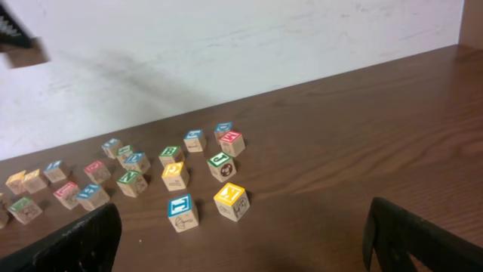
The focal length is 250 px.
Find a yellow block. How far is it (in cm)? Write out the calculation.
Location: (230, 193)
Opposite edges: (222, 202), (236, 185)
Size in pixels = √((236 − 222)² + (202 − 185)²) = 22 px
Actual size ≈ 2.7 cm
Depth = focal length × actual size / size in pixels = 250 × 2.7 / 22 = 30.7 cm
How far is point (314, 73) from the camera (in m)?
0.614
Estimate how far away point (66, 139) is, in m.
0.646
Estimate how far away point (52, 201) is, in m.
0.436
